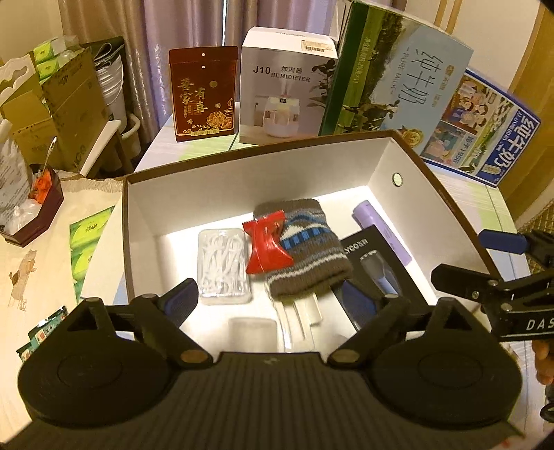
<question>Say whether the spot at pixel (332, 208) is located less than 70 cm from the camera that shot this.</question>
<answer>Yep.</answer>
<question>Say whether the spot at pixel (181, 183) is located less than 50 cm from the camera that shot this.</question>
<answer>Yep.</answer>
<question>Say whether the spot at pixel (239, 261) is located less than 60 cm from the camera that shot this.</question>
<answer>Yep.</answer>
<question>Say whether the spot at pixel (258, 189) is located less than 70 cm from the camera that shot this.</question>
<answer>Yep.</answer>
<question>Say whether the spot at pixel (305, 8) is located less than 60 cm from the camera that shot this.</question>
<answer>Nope.</answer>
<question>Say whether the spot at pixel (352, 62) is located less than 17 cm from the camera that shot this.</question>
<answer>Nope.</answer>
